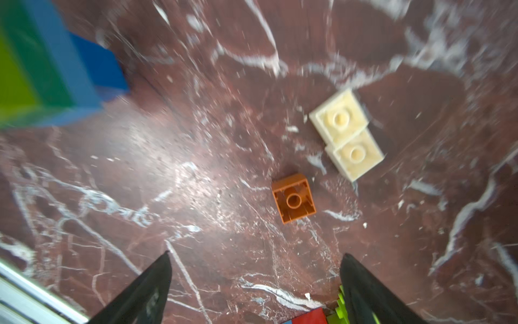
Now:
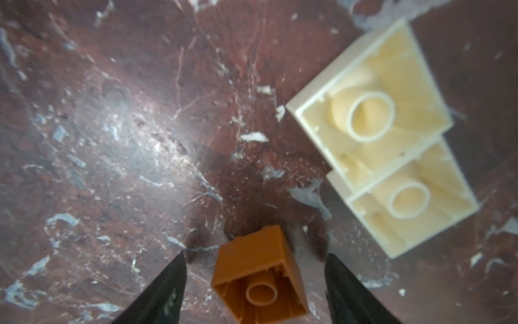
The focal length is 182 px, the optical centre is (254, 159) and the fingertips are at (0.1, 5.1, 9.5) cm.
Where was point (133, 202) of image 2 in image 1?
[228, 158]
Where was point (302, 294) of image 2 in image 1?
[312, 202]
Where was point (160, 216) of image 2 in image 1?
[240, 166]
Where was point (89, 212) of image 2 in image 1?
[203, 163]
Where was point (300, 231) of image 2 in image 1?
[310, 180]
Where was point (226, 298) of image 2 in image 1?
[278, 201]
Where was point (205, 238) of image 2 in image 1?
[261, 181]
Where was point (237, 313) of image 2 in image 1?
[281, 212]
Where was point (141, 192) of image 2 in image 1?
[234, 153]
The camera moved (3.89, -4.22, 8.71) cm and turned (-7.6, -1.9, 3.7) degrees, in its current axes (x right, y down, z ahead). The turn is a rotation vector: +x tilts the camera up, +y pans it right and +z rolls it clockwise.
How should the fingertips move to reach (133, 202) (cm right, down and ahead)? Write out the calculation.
Same point in image 1: (228, 158)
Lens distortion: small
Without the rotation = (228, 158) rotated by (7.6, 1.9, -3.7) degrees = (233, 135)
Parallax in x = 233 - 133 = 100 px
Pixels from centre = 233 - 254 = -21 px
Depth = (focal length × move right - pixels from centre × move ahead) / parallax = (182 × 3.89 - (-21) × 8.71) / 100 = (707.98 - (-182.91)) / 100 = 890.89 / 100 = 8.9 cm
Right of the camera = (x - centre x) × depth / focal length = (133 - 254) × 8.9 / 182 = -5.9 cm
Down from the camera = (y - centre y) × depth / focal length = (202 - 159) × 8.9 / 182 = 2.1 cm
From the fingertips = (right, down, depth) - fingertips = (-5.9, 2.1, 8.9) - (0.1, 5.1, 9.5) = (-6.0, -3.0, -0.6) cm
Between the fingers? no
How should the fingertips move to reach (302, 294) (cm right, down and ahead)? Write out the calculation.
Same point in image 1: (312, 202)
Lens distortion: small
Without the rotation = (312, 202) rotated by (7.6, 1.9, -3.7) degrees = (319, 174)
Parallax in y = 174 - 294 = -120 px
Pixels from centre = 174 - 159 = 15 px
Depth = (focal length × move down - pixels from centre × move ahead) / parallax = (182 × (-4.22) - 15 × 8.71) / (-120) = (-768.04 - 130.65) / (-120) = -898.69 / (-120) = 7.5 cm
Right of the camera ≈ 2.0 cm
Down from the camera ≈ 5.2 cm
From the fingertips = (right, down, depth) - fingertips = (2.0, 5.2, 7.5) - (0.1, 5.1, 9.5) = (1.9, 0.1, -2.0) cm
Between the fingers? yes
